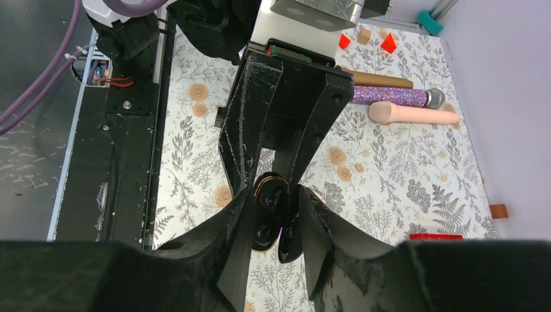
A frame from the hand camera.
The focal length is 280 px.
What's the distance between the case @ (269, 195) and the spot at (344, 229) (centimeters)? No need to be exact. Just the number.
10
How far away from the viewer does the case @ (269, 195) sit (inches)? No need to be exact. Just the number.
7
